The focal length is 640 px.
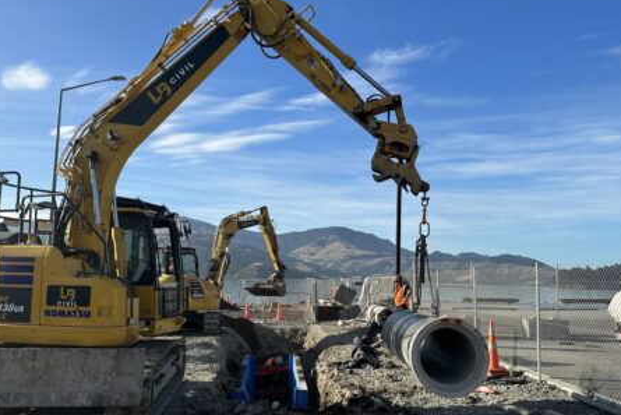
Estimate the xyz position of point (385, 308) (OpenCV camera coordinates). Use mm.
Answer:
(1165, 1557, 9894)

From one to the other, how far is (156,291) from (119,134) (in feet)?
7.58

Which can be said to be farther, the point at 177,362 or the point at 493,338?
the point at 493,338

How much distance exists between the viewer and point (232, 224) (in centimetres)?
2349

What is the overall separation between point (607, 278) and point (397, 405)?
3.64 m

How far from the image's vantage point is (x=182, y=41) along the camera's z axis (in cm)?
965

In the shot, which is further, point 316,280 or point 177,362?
point 316,280

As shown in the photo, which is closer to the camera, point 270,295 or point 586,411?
point 586,411

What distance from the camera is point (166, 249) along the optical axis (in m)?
10.6

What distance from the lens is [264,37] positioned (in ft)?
32.4

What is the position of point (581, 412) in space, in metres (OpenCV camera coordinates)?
(3.76, 2.86, 8.91)

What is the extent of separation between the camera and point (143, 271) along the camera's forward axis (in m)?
9.42

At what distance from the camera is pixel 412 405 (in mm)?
9752

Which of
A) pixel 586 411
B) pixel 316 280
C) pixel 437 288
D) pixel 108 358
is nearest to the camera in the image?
pixel 108 358

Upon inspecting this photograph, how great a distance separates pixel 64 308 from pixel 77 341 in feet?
1.42

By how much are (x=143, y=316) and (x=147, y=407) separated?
1824mm

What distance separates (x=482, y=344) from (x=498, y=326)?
19917 mm

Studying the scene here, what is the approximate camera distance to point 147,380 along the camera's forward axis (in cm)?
762

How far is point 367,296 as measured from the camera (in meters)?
29.5

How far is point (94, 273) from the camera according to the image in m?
8.11

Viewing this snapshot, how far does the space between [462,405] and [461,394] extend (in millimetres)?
2723

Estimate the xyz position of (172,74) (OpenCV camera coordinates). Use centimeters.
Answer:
(-200, -192, 923)

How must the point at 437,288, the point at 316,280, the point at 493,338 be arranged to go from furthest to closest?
the point at 316,280 > the point at 437,288 > the point at 493,338
